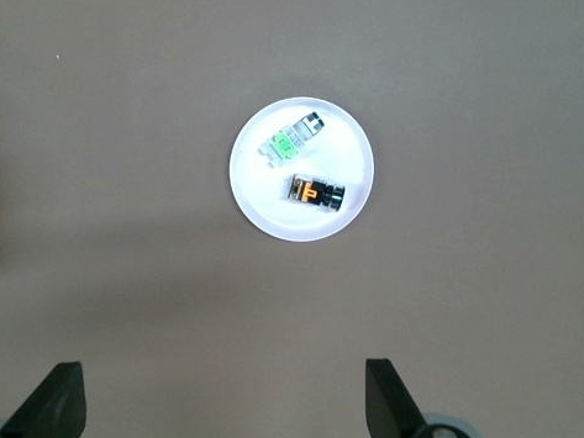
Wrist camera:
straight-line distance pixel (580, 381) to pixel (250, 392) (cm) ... 46.4
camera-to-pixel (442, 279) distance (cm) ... 66.6
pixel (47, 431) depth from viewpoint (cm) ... 12.1
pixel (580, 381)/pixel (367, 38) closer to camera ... pixel (367, 38)
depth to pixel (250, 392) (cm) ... 67.0
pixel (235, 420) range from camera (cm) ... 67.5
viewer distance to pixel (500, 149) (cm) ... 64.3
